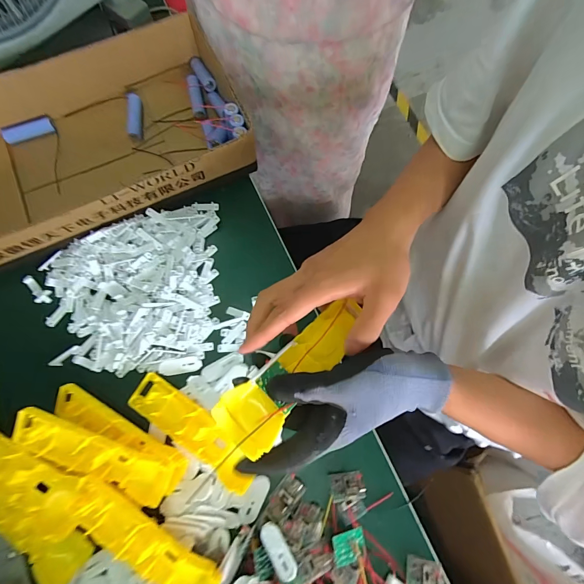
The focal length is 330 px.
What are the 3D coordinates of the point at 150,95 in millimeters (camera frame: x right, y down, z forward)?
(-203, -282, 475)

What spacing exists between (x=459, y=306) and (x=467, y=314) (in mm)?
15

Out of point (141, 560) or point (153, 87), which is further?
point (153, 87)

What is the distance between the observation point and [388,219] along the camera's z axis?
0.963ft

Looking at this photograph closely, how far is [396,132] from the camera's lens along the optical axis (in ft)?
4.232

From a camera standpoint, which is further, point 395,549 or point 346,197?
point 346,197

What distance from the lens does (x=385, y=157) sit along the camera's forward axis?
1.306 metres

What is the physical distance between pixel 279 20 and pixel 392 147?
106.1 cm

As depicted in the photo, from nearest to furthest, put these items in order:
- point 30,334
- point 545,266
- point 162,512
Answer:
1. point 545,266
2. point 162,512
3. point 30,334

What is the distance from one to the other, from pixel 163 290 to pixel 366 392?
27.6 cm

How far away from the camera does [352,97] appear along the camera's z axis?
46.6 centimetres

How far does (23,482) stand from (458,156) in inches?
21.19

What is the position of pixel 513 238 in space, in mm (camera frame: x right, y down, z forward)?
(178, -43, 266)

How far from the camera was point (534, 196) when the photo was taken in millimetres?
236

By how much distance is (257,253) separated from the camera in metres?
0.453

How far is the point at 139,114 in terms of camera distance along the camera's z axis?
1.504ft

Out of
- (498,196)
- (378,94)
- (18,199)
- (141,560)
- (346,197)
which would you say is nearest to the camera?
(498,196)

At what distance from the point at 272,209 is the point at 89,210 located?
0.446 meters

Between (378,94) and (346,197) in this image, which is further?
(346,197)

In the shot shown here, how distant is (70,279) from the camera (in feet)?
1.336

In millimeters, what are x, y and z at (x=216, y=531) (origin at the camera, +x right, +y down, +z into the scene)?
(-79, 251, 346)

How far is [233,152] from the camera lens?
1.321ft

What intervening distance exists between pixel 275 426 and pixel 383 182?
1.275 metres
